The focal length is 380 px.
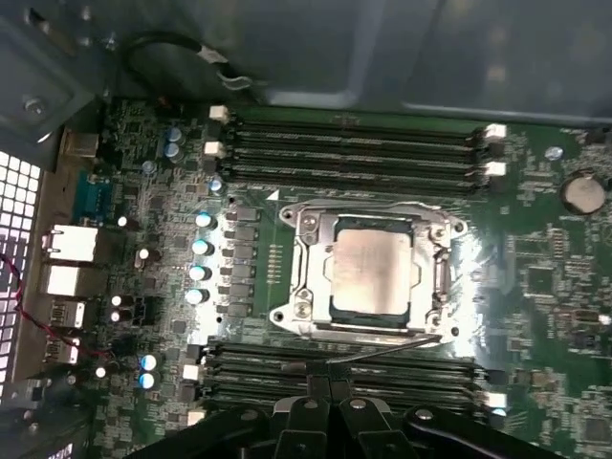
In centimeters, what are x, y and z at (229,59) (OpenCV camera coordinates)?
(-3.8, -8.7, 18.7)

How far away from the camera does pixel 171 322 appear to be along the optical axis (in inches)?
8.18

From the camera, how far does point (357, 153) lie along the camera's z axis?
8.42 inches

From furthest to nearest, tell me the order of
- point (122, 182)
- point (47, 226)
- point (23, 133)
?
point (122, 182)
point (47, 226)
point (23, 133)

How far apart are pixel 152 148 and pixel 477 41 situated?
177 mm

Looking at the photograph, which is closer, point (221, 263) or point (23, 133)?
point (23, 133)

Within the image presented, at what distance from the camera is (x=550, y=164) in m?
0.213

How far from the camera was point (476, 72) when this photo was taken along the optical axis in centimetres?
17.5

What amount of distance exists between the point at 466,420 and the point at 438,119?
16.6cm

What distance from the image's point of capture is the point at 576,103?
7.69 inches

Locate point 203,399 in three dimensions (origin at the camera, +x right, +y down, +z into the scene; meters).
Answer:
(-0.052, 0.084, 0.191)

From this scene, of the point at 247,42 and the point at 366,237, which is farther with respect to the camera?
the point at 366,237

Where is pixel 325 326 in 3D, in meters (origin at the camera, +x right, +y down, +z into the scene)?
(0.011, 0.049, 0.202)

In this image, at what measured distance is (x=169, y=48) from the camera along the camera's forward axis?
0.175 metres

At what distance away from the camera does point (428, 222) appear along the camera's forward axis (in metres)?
0.205

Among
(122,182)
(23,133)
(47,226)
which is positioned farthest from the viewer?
(122,182)

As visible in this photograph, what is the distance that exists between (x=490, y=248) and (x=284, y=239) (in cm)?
11.4

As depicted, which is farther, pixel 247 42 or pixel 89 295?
pixel 89 295

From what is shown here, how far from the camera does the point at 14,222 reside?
0.550 ft

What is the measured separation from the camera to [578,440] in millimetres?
195

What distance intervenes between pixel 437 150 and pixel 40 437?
0.246 meters

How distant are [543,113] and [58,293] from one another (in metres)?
0.272

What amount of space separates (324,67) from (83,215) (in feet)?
0.504
